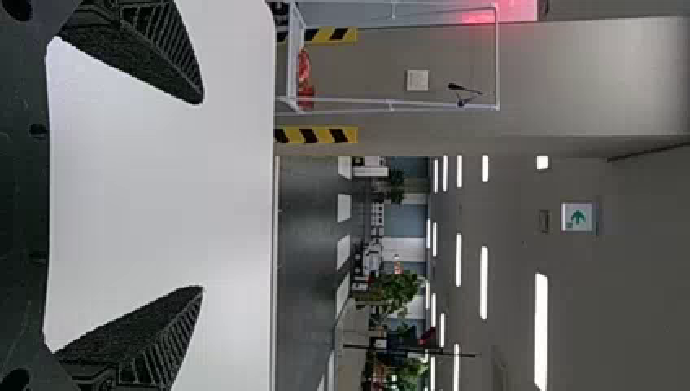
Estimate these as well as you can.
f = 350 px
100 centimeters: is point column 614, row 51 farther than that from the camera? (Y/N) Y
From where this photo was taken, how far away is point column 344, row 320? Reply in plain English. Roughly 736 centimeters from the viewpoint.
I'm trying to figure out if point column 681, row 215 or point column 503, row 237 is closer to the camera. Which? Reply in plain English. It's point column 681, row 215.
What's the range from the camera to point column 611, row 267? Reply in plain English. It's about 267 centimeters away.
Is point column 581, row 315 less than 200 centimeters from the camera? (Y/N) N
